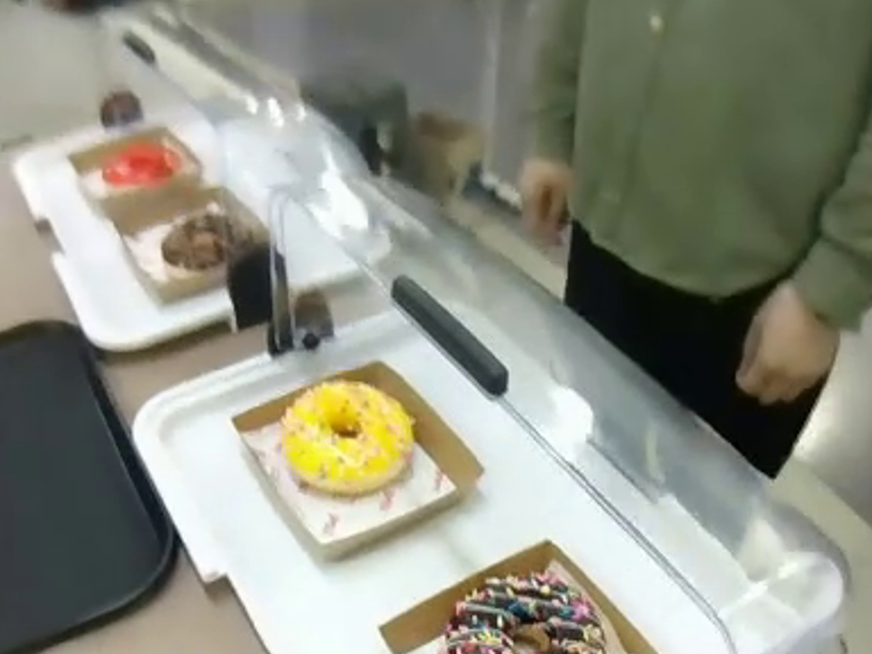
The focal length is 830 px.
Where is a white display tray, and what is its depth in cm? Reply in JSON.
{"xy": [123, 316], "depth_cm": 70.4}
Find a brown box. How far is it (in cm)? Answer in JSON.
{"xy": [371, 518], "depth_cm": 53.7}
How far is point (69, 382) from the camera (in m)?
0.657
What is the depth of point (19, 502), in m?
0.568
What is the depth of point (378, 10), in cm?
249.6
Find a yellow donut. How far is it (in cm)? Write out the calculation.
Position in the image: (346, 430)
Endpoints: (284, 438), (412, 438)
Apparent size = 412 - 284 = 128 px
Real size ~ 8.6 cm
Distance from the camera = focal length * real size / apparent size = 830 * 8.6 / 128 = 55.8 cm
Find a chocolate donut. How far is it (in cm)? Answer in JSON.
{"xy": [516, 623], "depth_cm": 46.2}
